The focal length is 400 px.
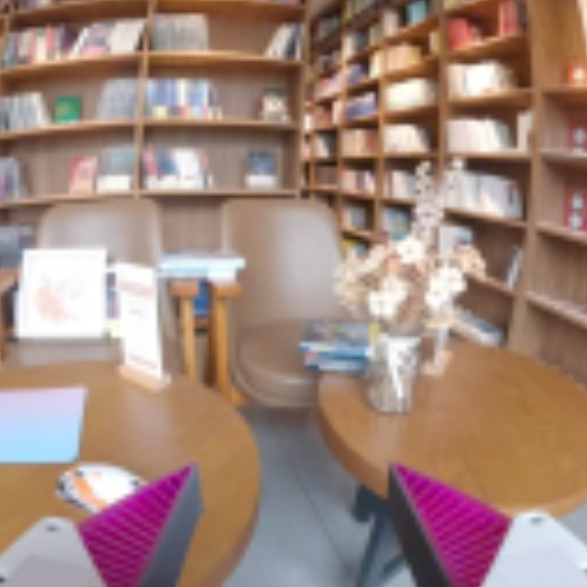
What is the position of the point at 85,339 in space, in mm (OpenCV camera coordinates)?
(-607, 127, 1067)

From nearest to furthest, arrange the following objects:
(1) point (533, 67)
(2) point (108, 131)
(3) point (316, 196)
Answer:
(1) point (533, 67) < (2) point (108, 131) < (3) point (316, 196)

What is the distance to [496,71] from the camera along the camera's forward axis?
1873mm

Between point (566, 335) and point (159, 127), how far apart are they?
8.130 ft

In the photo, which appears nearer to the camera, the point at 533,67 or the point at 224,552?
the point at 224,552

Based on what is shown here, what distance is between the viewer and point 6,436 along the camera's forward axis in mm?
457

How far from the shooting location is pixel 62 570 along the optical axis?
67 mm

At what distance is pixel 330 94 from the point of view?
158.50 inches

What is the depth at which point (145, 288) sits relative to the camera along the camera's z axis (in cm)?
62.2

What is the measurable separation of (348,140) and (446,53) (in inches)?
63.77

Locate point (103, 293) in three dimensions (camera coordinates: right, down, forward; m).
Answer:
(-0.570, -0.006, 1.128)

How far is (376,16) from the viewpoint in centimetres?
296.0

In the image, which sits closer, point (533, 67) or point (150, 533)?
point (150, 533)

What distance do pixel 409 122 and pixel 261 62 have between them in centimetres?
151.5

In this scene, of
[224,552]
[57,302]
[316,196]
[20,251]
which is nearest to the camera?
[224,552]

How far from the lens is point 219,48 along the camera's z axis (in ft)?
6.785

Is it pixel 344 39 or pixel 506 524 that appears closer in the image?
pixel 506 524

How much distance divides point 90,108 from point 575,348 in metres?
2.957

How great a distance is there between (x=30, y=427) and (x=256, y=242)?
3.132ft

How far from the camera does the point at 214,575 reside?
32.2 cm

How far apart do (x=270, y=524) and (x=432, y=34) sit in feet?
10.114

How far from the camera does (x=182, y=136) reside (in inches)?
84.30

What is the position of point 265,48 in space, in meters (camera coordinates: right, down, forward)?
(-0.170, -1.509, 2.152)
